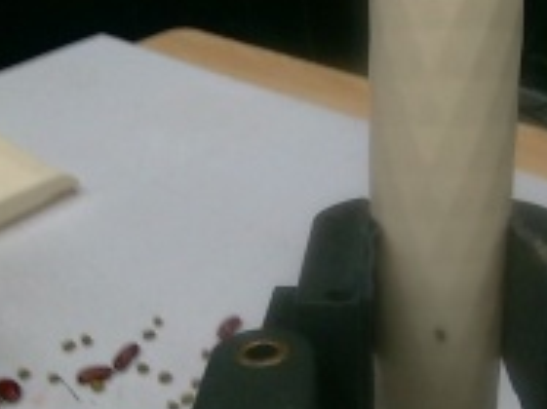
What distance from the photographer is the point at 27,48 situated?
1.107 m

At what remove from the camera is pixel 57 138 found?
0.520 m

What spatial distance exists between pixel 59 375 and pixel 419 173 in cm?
26.9

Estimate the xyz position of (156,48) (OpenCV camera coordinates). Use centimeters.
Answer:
(-11.6, -16.1, 69.5)

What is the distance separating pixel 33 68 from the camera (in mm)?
637

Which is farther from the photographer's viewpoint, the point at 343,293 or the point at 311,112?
the point at 311,112

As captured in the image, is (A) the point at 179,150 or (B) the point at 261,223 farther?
(A) the point at 179,150

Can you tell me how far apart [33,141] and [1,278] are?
0.538 ft

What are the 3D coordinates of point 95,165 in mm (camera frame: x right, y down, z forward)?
(-123, -27, 481)

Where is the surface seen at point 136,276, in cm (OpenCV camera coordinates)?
(-7.4, 4.1, 37.1)

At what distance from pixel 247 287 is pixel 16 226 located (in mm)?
165

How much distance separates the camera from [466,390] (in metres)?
0.094

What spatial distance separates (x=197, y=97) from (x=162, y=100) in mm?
29

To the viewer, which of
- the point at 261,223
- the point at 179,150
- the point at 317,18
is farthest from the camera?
the point at 317,18

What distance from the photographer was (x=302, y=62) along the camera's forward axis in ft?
2.081

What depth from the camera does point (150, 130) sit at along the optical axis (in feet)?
1.691

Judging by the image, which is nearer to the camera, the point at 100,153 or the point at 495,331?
the point at 495,331

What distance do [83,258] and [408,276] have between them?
1.064ft

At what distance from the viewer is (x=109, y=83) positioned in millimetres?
599

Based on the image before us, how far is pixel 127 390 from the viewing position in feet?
0.988

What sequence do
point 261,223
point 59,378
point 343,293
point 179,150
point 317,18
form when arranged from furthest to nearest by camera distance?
1. point 317,18
2. point 179,150
3. point 261,223
4. point 59,378
5. point 343,293

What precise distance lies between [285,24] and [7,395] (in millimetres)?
1310

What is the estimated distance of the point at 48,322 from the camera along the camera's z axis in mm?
348
